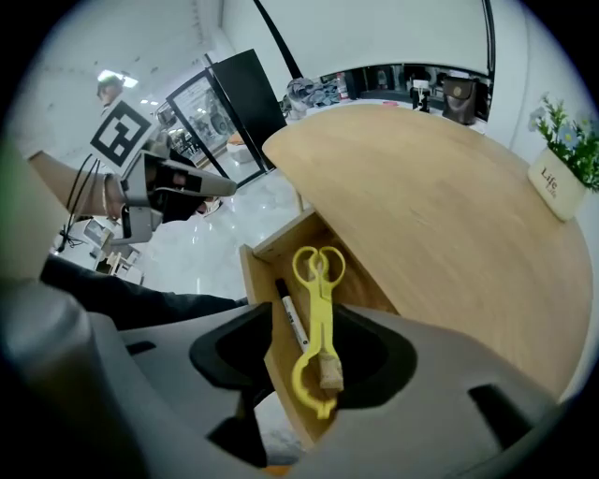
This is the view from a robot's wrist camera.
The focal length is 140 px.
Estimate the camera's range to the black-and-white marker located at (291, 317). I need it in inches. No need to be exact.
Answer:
9in
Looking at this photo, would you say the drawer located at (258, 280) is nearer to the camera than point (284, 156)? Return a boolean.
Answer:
true
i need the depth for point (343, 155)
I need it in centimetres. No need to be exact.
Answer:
24cm
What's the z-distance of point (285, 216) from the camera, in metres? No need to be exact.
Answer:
0.88m
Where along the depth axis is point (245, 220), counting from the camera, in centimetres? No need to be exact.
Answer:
103cm
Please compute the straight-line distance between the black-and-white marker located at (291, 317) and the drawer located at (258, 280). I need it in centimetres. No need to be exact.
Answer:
9cm
